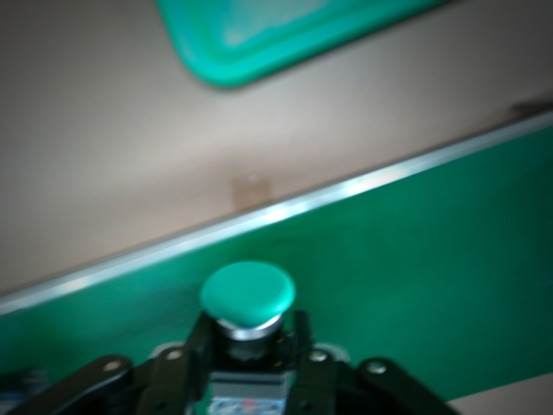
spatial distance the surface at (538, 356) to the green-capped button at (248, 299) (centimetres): 18.4
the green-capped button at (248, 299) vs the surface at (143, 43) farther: surface at (143, 43)
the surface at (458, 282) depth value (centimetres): 18.3
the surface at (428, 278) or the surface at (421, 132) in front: surface at (428, 278)
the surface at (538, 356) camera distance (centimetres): 19.6
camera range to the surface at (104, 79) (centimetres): 21.7
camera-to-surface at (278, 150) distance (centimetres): 23.2
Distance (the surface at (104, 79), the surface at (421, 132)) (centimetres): 21.5
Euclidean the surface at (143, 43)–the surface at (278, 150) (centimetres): 11.0
